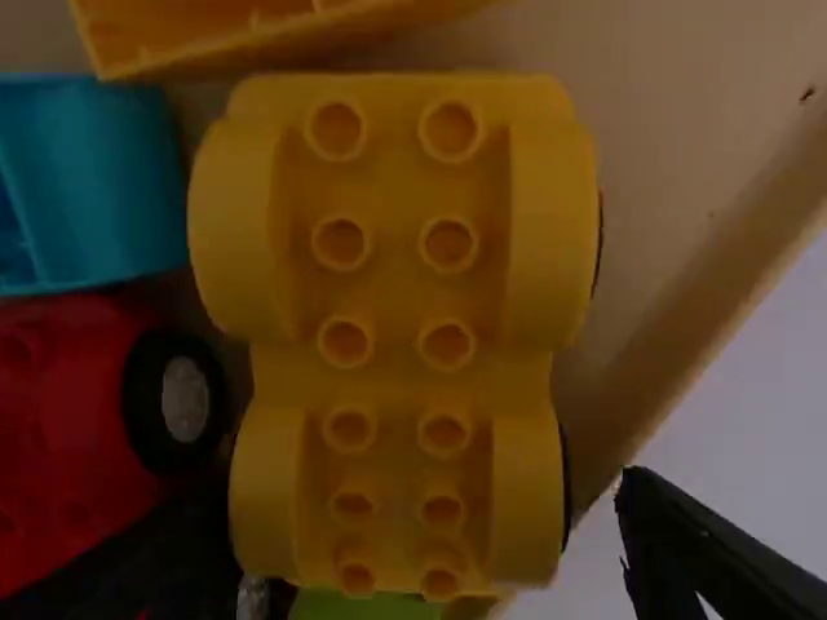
Prompt: To back the gripper away from the orange block seen at (259, 27) along the image's horizontal axis, should it move left or right?
[A] left
[B] right
Response: [B] right

Prompt: To bring the orange block seen at (259, 27) to the yellow chassis seen at (399, 376), is the motion to the right or to the left in the image?
[A] left
[B] right
Response: [B] right

Prompt: As seen in the frame, should the orange block seen at (259, 27) be carried up or down to reach the yellow chassis seen at (399, 376)?
[A] down
[B] up
Response: [A] down

